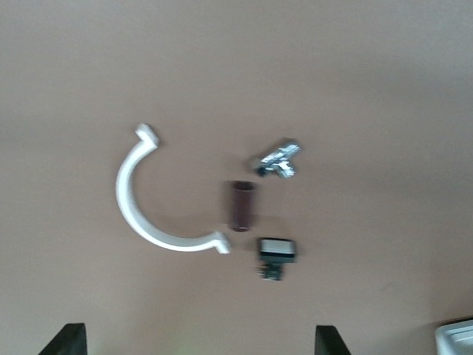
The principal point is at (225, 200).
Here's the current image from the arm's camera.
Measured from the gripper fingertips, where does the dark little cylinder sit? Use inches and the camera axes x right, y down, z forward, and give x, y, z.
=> (1.3, -2.9, 12.7)
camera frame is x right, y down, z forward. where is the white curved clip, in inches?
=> (-0.5, 2.1, 20.7)
